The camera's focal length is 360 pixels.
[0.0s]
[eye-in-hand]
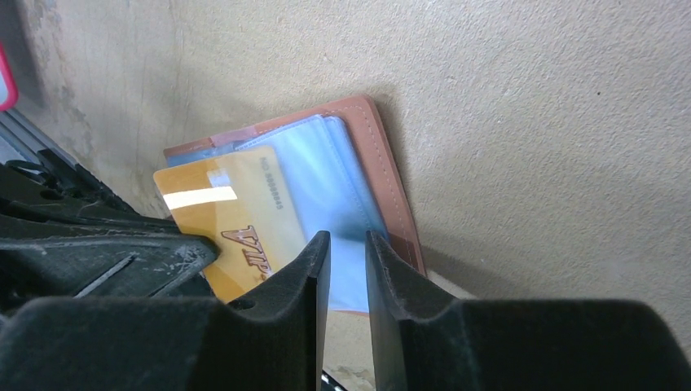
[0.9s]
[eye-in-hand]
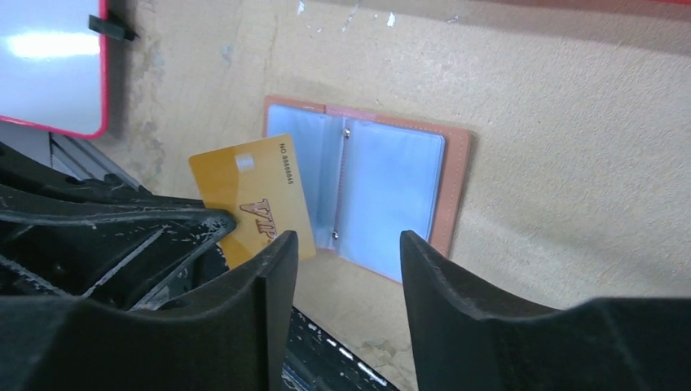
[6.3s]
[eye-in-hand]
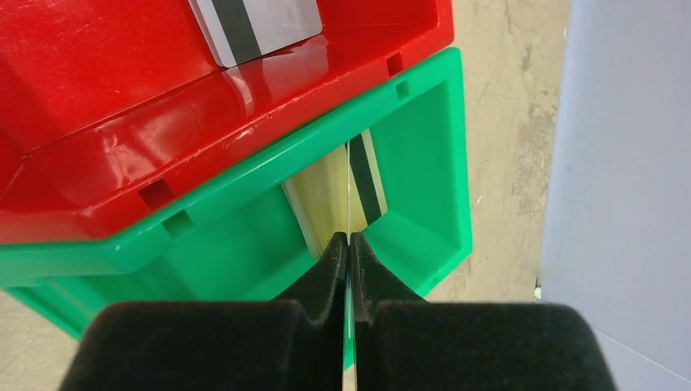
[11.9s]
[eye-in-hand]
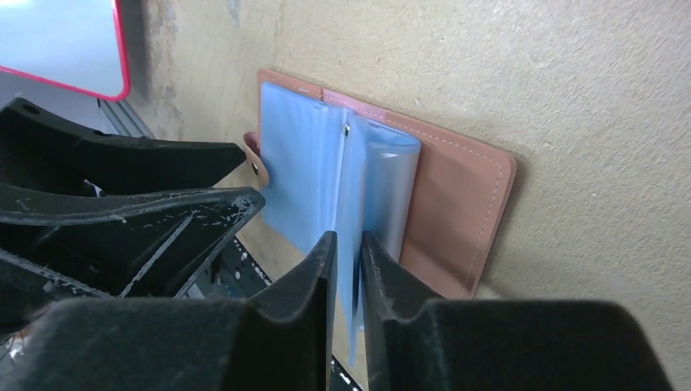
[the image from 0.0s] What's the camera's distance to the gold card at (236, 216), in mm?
159 millimetres.
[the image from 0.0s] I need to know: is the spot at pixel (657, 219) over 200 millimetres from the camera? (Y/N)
N.
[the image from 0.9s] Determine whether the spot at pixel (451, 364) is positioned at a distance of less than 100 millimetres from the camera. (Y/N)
Y.
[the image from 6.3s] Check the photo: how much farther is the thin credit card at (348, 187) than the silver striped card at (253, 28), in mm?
62 millimetres.
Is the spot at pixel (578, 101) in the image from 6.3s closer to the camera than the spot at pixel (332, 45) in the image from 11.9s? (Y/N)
N.
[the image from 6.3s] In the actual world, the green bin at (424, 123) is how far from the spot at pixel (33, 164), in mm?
154 millimetres.
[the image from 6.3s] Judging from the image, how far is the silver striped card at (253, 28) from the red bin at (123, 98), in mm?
61 millimetres.
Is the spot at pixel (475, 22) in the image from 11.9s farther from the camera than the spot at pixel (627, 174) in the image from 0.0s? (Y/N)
Y.
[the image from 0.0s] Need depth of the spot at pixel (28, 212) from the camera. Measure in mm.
153 millimetres.
